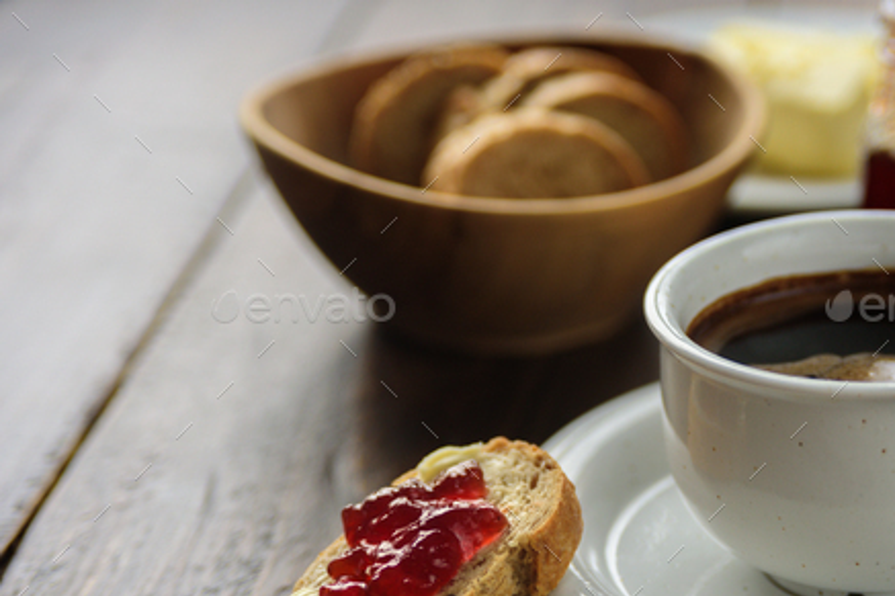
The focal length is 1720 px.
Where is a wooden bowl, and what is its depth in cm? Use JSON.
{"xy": [502, 238], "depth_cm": 46.7}
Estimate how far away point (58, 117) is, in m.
0.685
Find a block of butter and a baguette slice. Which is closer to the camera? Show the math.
Block of butter: pixel (805, 93), depth: about 58.0 cm
Baguette slice: pixel (467, 592), depth: about 35.3 cm
Compare the depths: 35.3 < 58.0
Answer: baguette slice
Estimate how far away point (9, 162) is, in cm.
63.9
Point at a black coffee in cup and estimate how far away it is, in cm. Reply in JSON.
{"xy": [873, 326], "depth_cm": 39.9}
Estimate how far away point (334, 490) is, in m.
0.439
